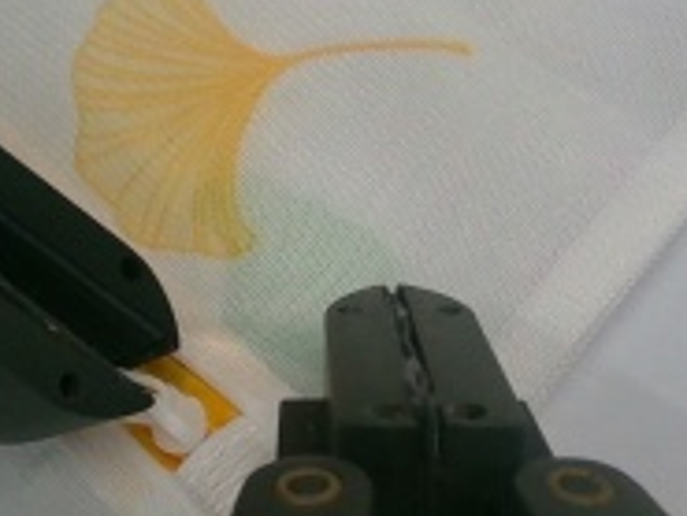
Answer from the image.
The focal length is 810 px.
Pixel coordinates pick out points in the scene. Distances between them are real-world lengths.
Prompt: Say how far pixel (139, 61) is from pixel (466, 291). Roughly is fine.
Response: 7 cm

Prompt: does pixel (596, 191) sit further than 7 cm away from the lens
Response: Yes

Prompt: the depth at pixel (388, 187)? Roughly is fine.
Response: 12 cm

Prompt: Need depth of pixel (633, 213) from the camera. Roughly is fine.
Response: 12 cm

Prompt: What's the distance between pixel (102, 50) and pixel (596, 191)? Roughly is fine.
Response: 8 cm

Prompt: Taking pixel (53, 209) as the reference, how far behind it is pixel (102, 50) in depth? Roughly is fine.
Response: 4 cm

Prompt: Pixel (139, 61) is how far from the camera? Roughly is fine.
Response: 13 cm

